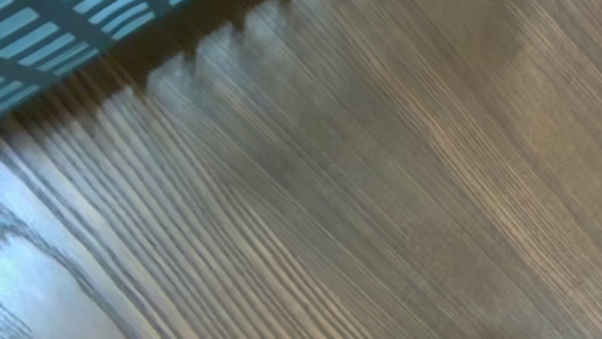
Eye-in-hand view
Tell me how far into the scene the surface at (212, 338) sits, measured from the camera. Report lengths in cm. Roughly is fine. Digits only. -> 37
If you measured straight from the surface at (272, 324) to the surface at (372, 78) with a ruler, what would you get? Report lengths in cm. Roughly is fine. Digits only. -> 18
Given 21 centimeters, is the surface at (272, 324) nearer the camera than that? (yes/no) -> no
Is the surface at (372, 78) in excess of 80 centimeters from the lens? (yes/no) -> no
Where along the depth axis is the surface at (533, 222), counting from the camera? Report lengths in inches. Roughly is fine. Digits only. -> 15
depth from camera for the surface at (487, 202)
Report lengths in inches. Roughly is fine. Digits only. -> 15
